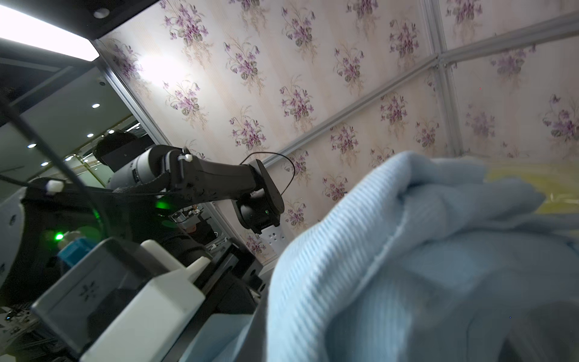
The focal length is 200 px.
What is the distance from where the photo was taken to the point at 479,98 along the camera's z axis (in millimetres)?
718

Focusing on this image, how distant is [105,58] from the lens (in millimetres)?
604

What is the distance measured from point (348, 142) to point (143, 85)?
0.749 m

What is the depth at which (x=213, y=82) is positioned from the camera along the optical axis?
68.9cm

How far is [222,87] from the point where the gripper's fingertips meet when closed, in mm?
736

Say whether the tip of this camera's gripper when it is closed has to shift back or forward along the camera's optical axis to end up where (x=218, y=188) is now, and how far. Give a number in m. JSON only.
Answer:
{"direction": "forward", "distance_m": 0.207}

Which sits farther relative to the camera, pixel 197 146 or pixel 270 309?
pixel 197 146

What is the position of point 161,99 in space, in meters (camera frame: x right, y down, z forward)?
(-0.437, -0.251, 0.681)

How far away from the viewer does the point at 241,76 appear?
0.698 meters

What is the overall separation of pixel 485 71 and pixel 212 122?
931 millimetres

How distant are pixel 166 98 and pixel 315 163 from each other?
1.888 ft

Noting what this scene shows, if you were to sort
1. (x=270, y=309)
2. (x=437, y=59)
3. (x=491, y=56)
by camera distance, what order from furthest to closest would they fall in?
(x=437, y=59)
(x=491, y=56)
(x=270, y=309)

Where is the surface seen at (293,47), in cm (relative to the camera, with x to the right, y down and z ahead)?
(0.6, -42.4, 69.6)

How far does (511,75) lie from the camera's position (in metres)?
0.605

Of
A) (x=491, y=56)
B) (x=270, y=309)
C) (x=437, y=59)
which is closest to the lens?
(x=270, y=309)

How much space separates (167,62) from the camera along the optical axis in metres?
0.652

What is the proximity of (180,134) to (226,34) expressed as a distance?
1.139 feet

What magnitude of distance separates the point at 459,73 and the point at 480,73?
7.0 cm

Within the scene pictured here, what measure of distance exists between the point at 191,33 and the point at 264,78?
253 mm

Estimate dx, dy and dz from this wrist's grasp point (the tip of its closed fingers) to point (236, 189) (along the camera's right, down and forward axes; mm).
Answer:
(-98, -35, 262)

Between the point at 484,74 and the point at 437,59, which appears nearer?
the point at 484,74

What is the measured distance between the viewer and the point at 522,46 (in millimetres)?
556

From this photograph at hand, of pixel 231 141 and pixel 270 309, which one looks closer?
pixel 270 309

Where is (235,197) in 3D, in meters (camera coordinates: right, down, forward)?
(-0.105, 0.030, 0.384)

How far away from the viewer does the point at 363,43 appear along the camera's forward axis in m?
0.724

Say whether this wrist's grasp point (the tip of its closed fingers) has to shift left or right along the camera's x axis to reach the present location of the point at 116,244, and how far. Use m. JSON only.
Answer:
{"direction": "left", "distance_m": 0.086}

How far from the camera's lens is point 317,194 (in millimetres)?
875
